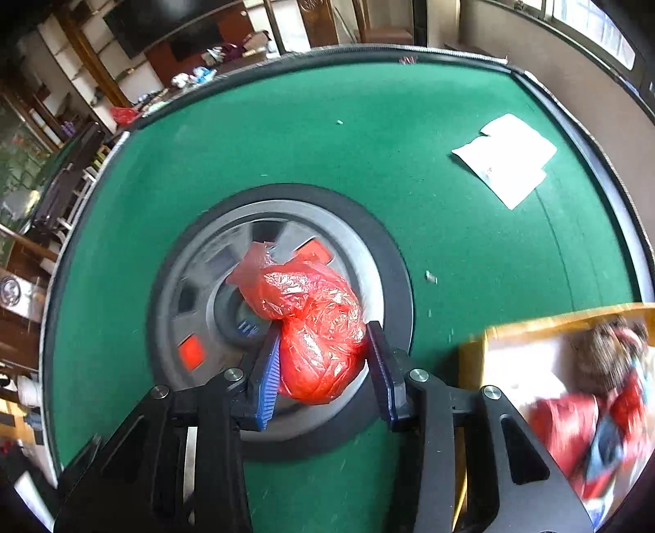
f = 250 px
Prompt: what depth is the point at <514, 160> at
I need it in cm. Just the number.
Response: 18.8

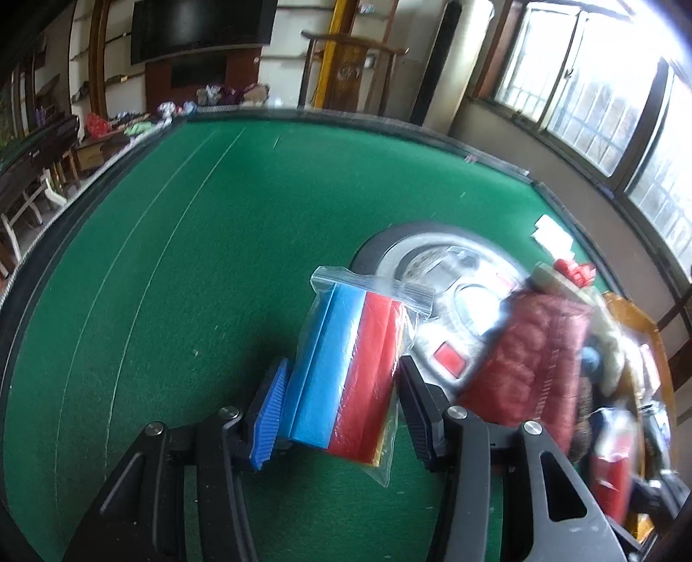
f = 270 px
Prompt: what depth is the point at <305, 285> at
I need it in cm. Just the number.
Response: 17.9

